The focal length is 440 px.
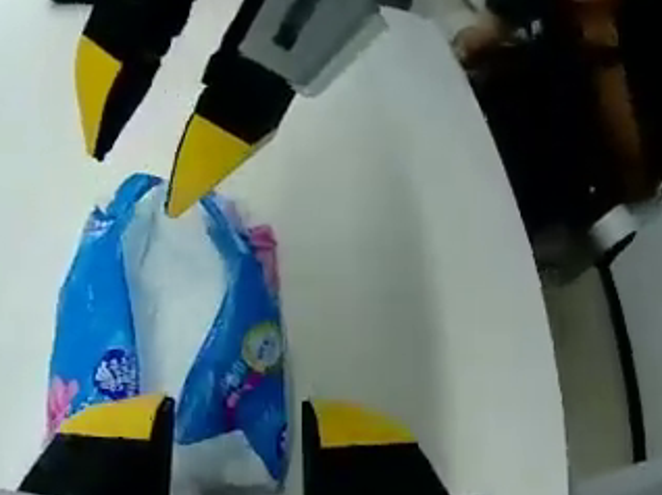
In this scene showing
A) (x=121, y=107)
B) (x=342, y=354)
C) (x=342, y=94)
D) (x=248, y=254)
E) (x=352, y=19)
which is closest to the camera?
(x=352, y=19)

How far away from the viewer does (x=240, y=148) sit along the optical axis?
0.409ft

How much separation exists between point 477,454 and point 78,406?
0.662 feet

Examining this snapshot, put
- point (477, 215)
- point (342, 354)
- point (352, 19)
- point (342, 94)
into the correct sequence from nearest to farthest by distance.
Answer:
point (352, 19) → point (342, 354) → point (477, 215) → point (342, 94)

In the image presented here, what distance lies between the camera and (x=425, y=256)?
0.910 ft

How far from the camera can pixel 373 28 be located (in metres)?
0.103

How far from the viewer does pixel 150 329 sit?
0.488 ft

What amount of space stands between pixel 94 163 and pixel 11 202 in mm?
60

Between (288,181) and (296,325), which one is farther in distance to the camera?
(288,181)

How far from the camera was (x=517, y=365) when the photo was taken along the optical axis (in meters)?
0.255

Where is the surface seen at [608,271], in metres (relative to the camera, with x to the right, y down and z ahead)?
(1.213, 0.137, 1.622)

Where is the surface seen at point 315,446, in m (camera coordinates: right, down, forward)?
(-0.002, 0.046, 0.094)

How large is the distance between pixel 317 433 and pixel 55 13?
423mm

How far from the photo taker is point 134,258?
160 millimetres

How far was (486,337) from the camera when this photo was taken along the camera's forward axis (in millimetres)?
259

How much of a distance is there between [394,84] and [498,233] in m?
0.162

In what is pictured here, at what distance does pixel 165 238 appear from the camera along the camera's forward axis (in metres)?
0.166

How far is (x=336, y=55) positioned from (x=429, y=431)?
19.3 cm

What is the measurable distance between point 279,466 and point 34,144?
9.63 inches

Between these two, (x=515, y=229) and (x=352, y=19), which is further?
(x=515, y=229)

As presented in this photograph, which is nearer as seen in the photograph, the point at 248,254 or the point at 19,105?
the point at 248,254

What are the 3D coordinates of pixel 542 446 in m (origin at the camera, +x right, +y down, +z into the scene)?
(0.136, 0.124, 0.231)

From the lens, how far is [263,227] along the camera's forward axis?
0.225 meters
